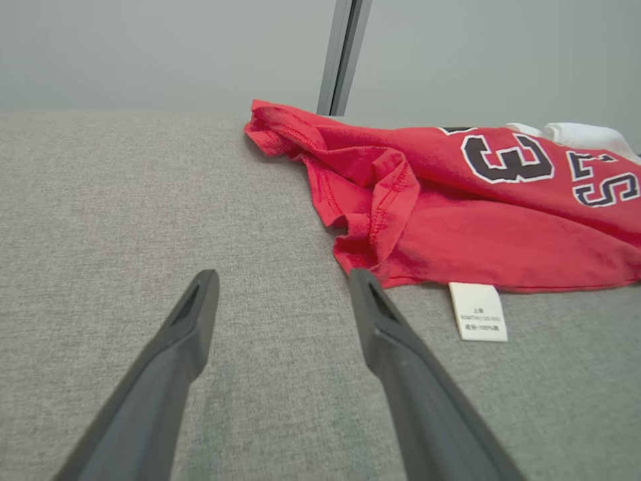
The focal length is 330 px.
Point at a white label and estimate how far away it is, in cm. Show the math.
Position in the image: (480, 319)
Edges: (472, 284), (484, 341)
Span in the image = √((484 − 472)² + (341 − 284)²) = 58 px
Physical span ≈ 3.1 cm
Depth = focal length × physical span ÷ span in the image = 330 × 3.1 ÷ 58 = 17.6 cm
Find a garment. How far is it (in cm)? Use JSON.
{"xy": [483, 206], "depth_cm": 21.8}
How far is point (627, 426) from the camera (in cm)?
14.4
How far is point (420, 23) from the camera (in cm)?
58.9
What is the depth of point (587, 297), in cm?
19.7
